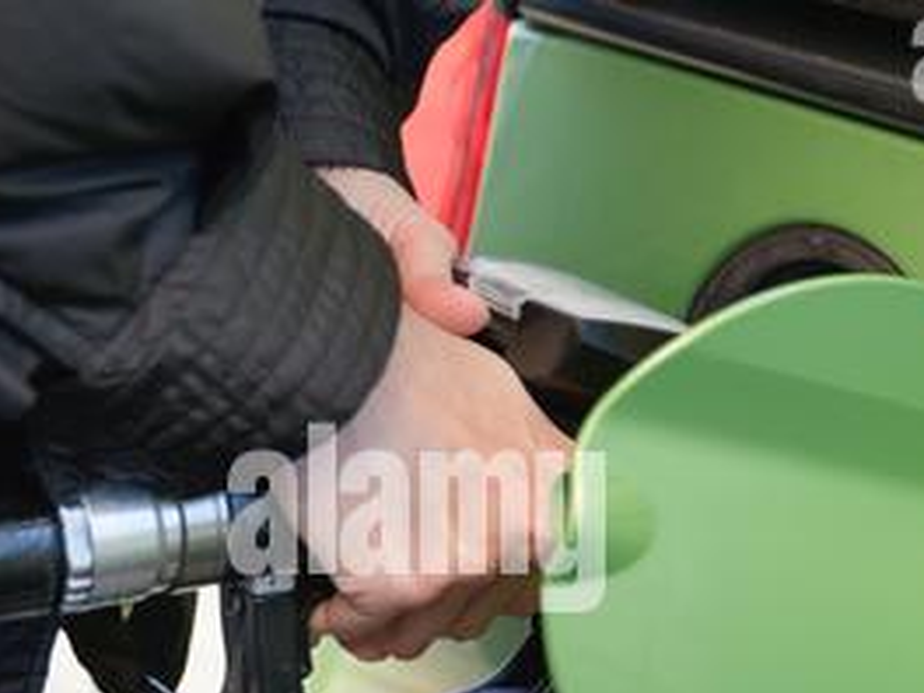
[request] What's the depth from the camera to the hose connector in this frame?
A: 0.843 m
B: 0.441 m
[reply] A
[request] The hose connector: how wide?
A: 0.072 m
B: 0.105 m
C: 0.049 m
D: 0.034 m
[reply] D
